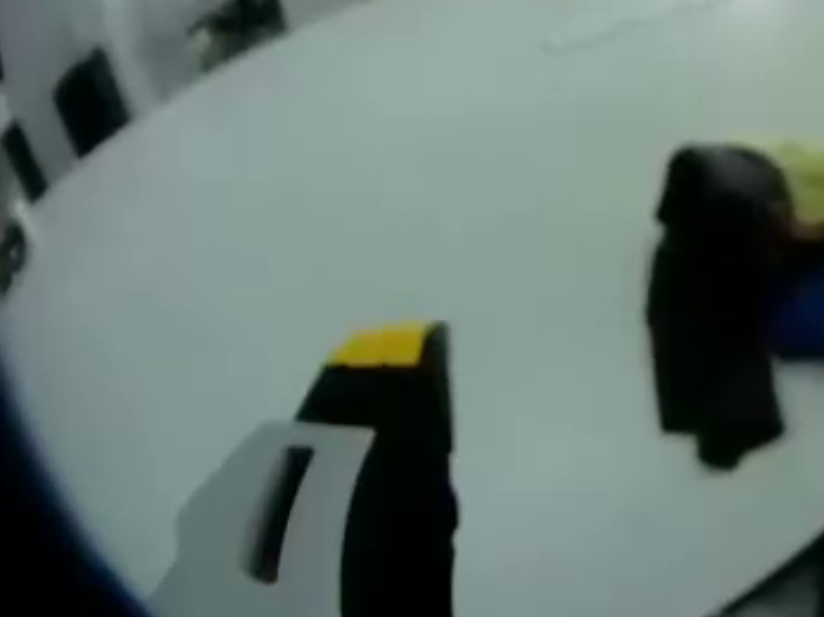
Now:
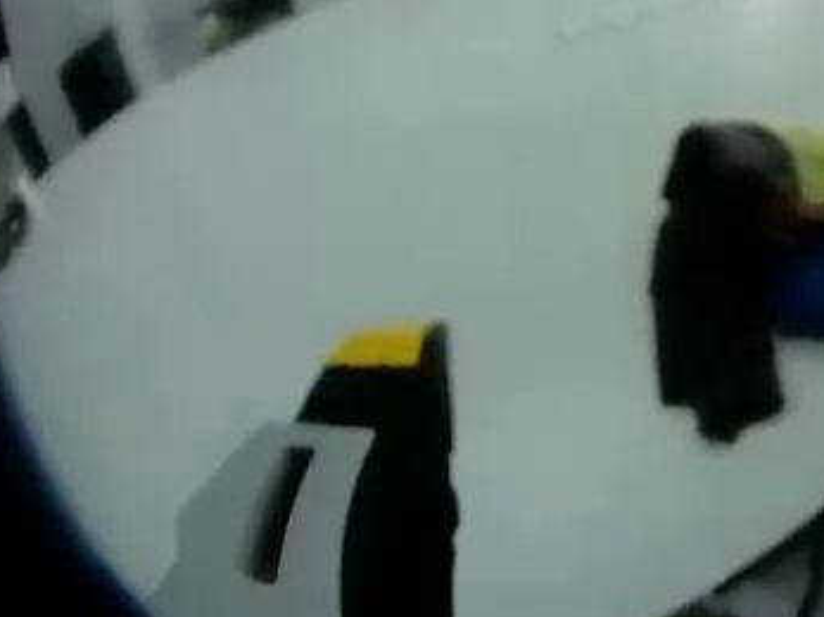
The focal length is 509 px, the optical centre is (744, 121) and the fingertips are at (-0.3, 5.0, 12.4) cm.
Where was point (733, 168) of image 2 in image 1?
[725, 192]
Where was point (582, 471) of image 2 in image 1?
[584, 496]
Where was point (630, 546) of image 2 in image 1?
[634, 572]
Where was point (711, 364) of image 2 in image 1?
[709, 389]
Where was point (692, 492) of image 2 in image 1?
[693, 518]
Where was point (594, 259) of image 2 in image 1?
[589, 282]
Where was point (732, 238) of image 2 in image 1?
[726, 262]
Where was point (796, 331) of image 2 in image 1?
[793, 353]
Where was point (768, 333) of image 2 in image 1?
[766, 356]
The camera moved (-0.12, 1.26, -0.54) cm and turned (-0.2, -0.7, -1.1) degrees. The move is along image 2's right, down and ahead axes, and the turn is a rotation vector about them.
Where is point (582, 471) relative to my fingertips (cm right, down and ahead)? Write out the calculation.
In image 1: (584, 496)
Lens distortion: too large to triangulate
Depth by eye ≈ 21.2 cm
Right of the camera ≈ -8.6 cm
Down from the camera ≈ 18.5 cm
From the fingertips = (right, down, depth) − fingertips = (-8.6, 18.5, 21.2) − (-0.3, 5.0, 12.4) = (-8.3, 13.5, 8.8) cm
Between the fingers? no
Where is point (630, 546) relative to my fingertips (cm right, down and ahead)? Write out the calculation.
In image 1: (634, 572)
Lens distortion: too large to triangulate
Depth by eye ≈ 17.9 cm
Right of the camera ≈ -5.6 cm
Down from the camera ≈ 20.9 cm
From the fingertips = (right, down, depth) − fingertips = (-5.6, 20.9, 17.9) − (-0.3, 5.0, 12.4) = (-5.3, 15.9, 5.5) cm
Between the fingers? no
